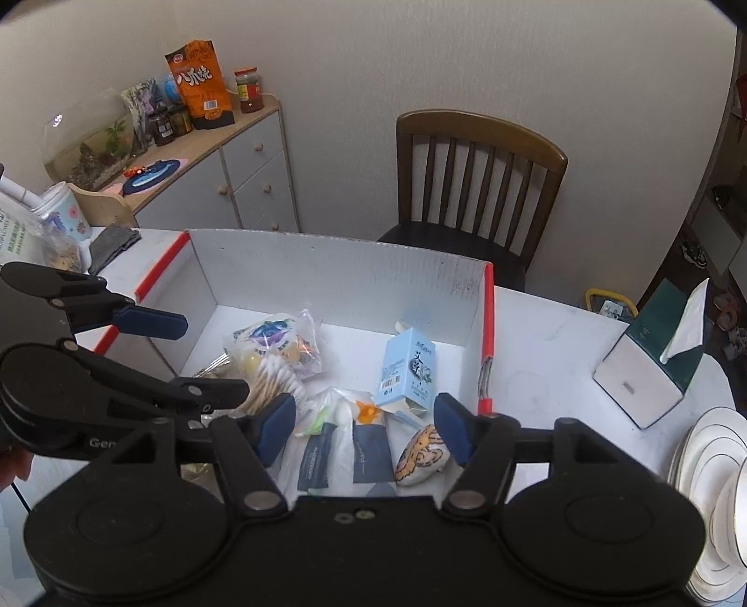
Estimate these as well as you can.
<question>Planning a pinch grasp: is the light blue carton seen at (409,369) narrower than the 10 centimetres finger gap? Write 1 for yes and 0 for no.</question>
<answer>1</answer>
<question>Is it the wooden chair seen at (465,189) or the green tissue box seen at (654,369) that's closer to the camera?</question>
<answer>The green tissue box</answer>
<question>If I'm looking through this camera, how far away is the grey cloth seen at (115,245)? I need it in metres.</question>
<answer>0.460 metres</answer>
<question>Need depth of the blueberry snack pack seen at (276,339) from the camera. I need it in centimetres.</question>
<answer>27.7 centimetres</answer>
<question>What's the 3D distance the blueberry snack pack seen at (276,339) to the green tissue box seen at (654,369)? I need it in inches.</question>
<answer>13.0 inches</answer>
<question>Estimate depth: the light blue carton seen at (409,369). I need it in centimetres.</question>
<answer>26.5 centimetres</answer>
